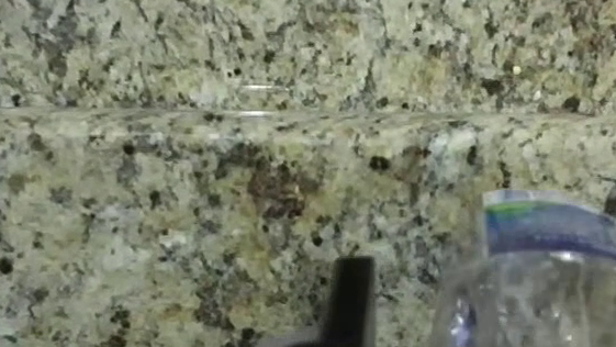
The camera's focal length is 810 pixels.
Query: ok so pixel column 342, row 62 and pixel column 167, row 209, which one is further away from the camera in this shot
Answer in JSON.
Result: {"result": "pixel column 342, row 62"}
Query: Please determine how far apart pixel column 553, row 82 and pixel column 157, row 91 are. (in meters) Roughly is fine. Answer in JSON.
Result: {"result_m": 0.20}
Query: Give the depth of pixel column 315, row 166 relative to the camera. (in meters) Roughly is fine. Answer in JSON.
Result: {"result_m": 0.30}
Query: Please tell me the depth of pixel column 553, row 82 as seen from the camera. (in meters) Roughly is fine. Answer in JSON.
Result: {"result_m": 0.39}
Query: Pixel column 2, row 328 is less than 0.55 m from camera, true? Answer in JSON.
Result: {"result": true}
